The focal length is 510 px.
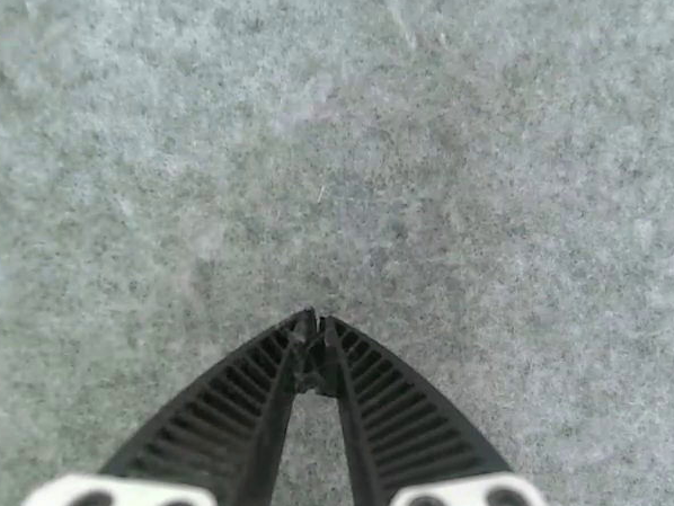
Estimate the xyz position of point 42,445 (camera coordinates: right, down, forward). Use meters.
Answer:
(-0.076, 0.050, 0.134)

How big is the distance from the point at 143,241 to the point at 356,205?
0.063 m

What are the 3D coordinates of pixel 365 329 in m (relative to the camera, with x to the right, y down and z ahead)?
(0.009, 0.023, 0.154)

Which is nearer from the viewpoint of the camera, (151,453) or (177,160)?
(151,453)

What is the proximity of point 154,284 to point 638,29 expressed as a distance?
0.631 ft

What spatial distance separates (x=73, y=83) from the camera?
146mm

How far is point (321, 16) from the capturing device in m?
0.163

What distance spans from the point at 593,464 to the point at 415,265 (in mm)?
87

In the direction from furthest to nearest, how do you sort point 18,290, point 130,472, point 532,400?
point 532,400, point 18,290, point 130,472

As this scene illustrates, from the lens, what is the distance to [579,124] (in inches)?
6.96

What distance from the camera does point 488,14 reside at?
0.174 m

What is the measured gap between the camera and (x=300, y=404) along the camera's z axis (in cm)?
14.7

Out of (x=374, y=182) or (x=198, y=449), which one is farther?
(x=374, y=182)

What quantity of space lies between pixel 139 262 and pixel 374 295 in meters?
0.068

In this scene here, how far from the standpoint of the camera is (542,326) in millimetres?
165

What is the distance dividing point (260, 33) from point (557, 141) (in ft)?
0.346

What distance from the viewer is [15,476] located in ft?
0.434

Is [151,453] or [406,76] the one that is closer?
[151,453]

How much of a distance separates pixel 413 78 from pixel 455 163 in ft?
0.103

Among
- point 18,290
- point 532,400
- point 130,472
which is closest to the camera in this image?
point 130,472

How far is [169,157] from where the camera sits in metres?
0.149

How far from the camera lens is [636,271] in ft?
0.573

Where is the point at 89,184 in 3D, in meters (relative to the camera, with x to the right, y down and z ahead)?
(-0.068, -0.019, 0.144)
